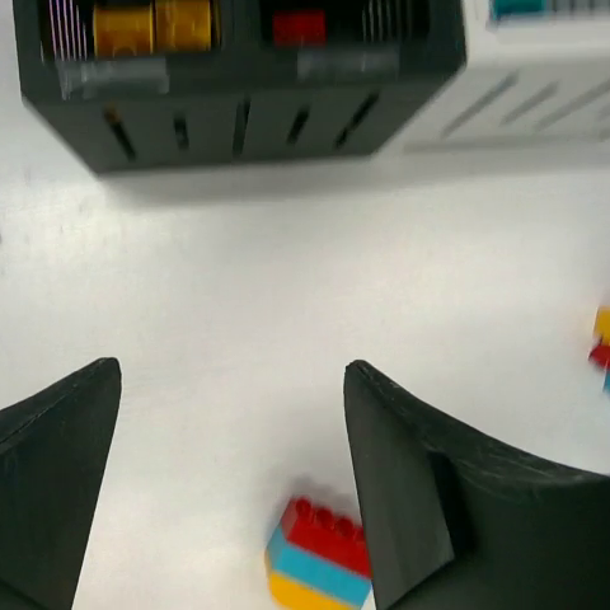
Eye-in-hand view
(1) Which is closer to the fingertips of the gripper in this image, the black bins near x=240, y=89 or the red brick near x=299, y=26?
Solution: black bins
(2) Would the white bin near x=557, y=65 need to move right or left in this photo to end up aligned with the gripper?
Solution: left
